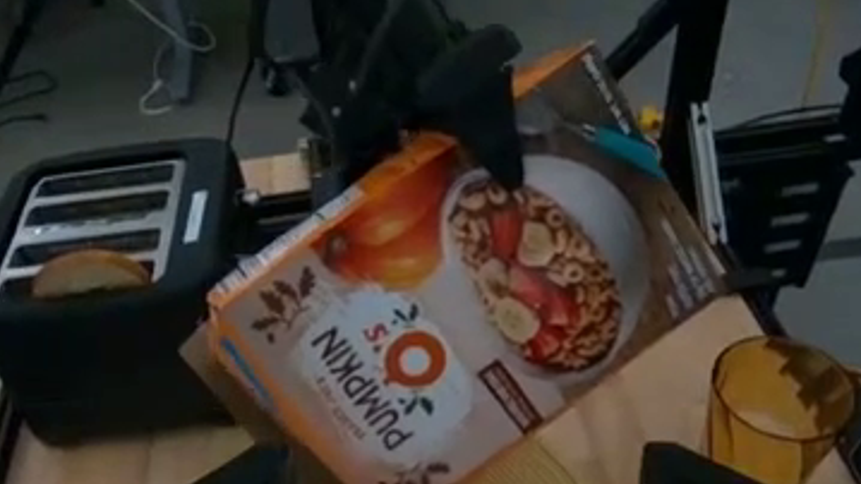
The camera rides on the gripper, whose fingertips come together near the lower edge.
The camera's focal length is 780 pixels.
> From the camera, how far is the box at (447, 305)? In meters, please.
0.502 meters from the camera.
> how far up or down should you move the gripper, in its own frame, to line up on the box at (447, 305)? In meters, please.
Move 0.091 meters down.
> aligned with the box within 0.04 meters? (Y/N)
N.
